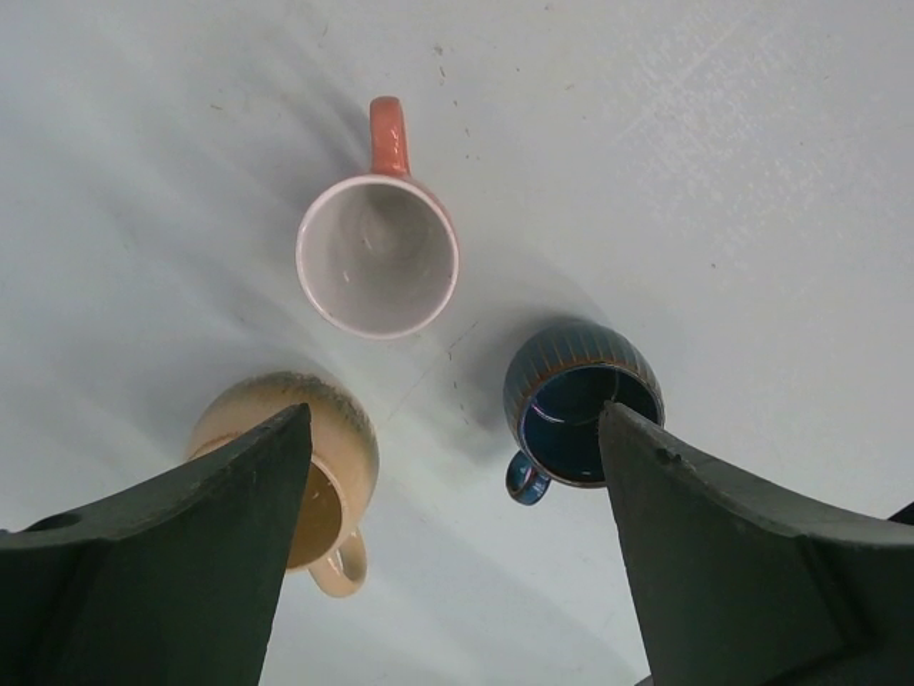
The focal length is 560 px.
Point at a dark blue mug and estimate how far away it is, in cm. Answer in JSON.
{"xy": [550, 363], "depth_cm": 28.4}
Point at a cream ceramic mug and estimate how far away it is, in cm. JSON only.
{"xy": [329, 546], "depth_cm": 28.7}
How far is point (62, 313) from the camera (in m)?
0.329
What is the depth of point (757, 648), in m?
0.073
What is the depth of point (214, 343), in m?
0.336
